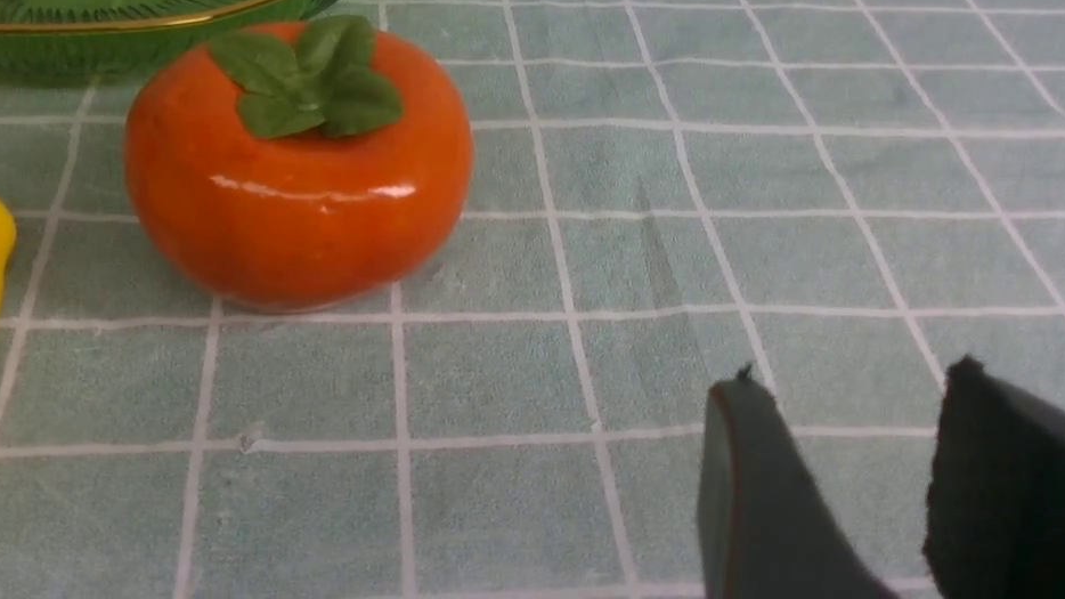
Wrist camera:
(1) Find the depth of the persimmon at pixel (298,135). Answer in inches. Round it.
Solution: Roughly 10 inches.
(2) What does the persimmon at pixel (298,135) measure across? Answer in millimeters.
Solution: Roughly 86 millimeters.
